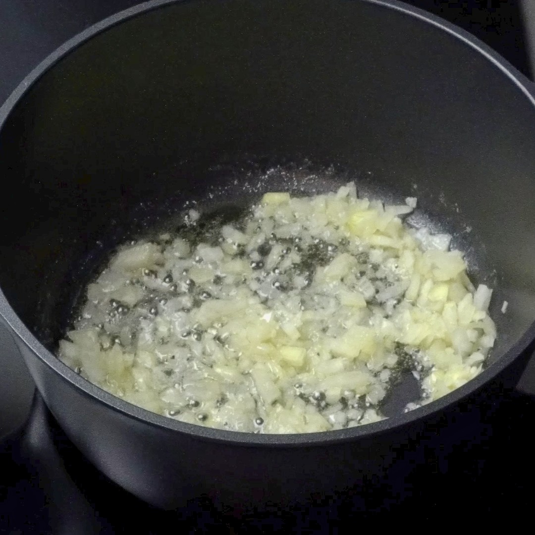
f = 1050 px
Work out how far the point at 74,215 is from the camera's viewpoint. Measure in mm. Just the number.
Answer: 402
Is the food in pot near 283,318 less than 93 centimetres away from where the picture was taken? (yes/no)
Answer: yes
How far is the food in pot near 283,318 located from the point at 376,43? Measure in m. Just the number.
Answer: 0.106
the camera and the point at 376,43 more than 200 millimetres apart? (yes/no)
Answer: yes
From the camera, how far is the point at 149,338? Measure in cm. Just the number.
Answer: 39.2
